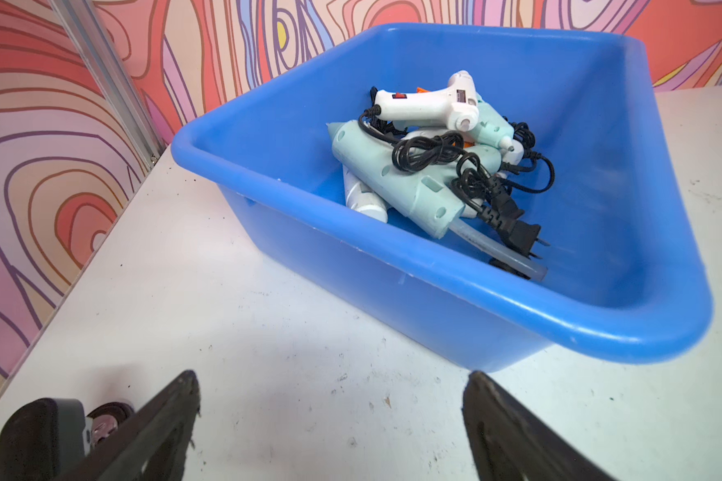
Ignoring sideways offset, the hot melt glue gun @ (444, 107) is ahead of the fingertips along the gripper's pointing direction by 25 cm.
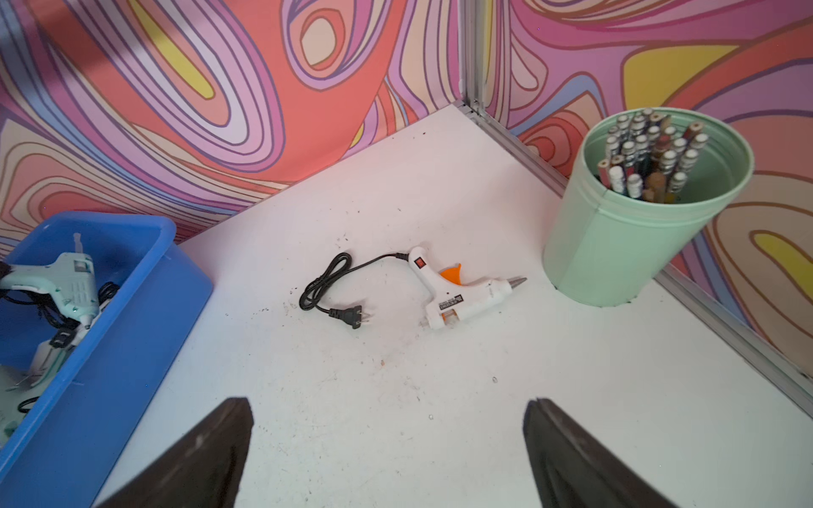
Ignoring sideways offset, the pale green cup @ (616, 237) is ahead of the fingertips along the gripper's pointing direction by 15 cm.
